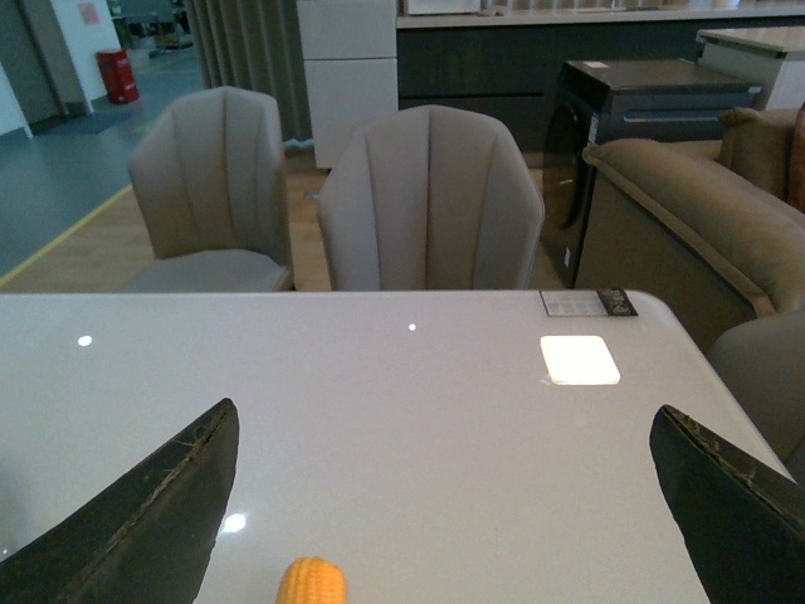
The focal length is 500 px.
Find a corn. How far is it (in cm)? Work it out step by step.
Location: (311, 579)
Edge pixels: (282, 580), (345, 580)
Size in the image = 345 - 282 = 63 px
Actual size ~ 4.4 cm
Distance from the camera = focal length * actual size / size in the image = 500 * 4.4 / 63 = 34.9 cm
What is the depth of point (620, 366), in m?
0.670
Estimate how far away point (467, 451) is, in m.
0.549
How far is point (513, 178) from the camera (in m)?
0.989
